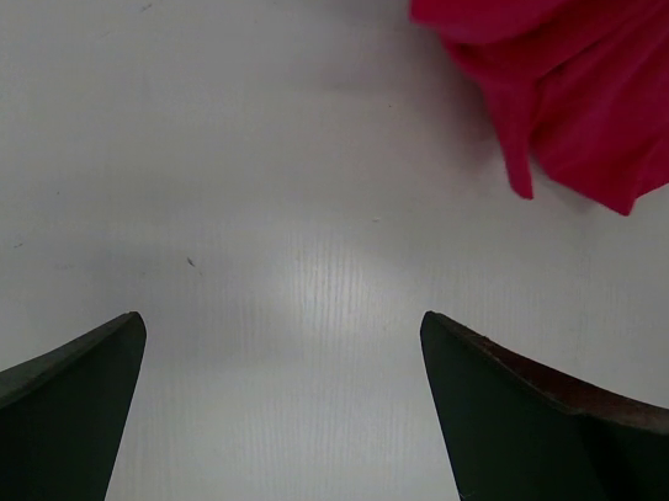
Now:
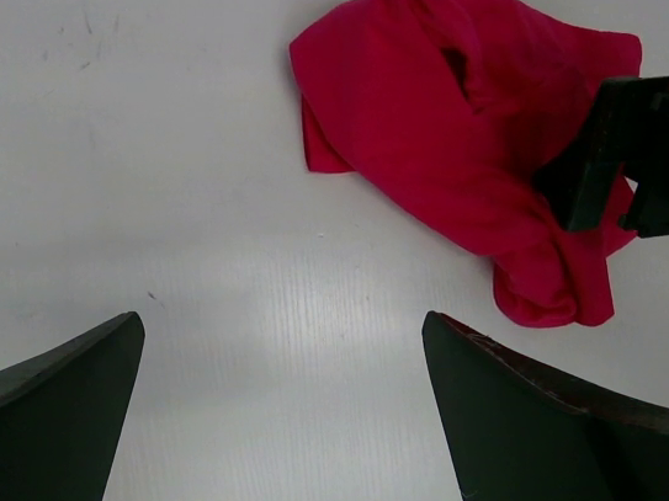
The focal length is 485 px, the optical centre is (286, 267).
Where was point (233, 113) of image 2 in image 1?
[290, 73]
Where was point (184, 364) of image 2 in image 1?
[213, 324]
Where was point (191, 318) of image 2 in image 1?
[225, 279]
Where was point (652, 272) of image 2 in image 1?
out of view
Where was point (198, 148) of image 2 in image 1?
[251, 106]
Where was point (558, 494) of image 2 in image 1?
on the gripper
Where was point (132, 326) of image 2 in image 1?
on the gripper
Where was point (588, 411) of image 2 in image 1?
on the gripper
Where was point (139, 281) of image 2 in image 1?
[178, 236]
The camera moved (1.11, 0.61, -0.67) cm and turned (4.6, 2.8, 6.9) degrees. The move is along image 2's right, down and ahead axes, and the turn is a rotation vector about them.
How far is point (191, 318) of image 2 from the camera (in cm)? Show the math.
In image 1: (225, 279)
Lens distortion: small
Without the rotation = (225, 279) rotated by (-4.6, -2.8, -6.9) degrees = (205, 327)
Parallax in x = 205 - 191 = 14 px
Pixels from centre = 205 - 286 = -81 px
Depth = (focal length * move right - pixels from centre * move ahead) / parallax = (485 * 1.11 - (-81) * (-0.67)) / 14 = (538.35 - 54.27) / 14 = 484.08 / 14 = 34.6 cm
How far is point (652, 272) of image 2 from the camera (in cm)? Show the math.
In image 1: out of view, so can't triangulate
Depth by eye ~ 42.4 cm
